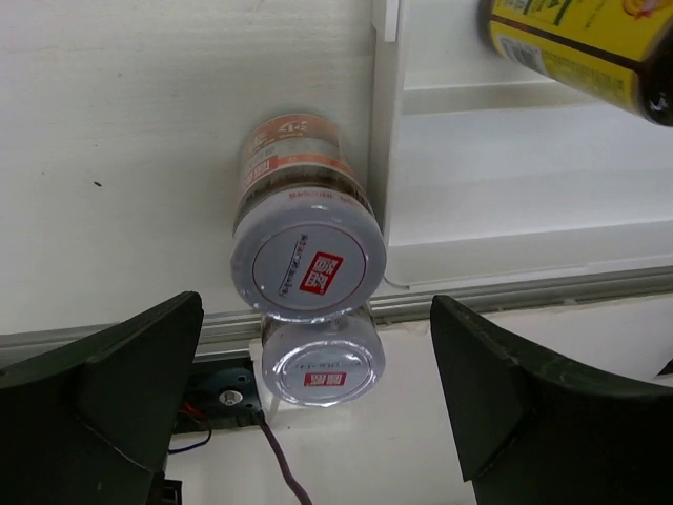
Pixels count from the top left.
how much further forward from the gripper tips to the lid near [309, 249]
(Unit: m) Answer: 0.019
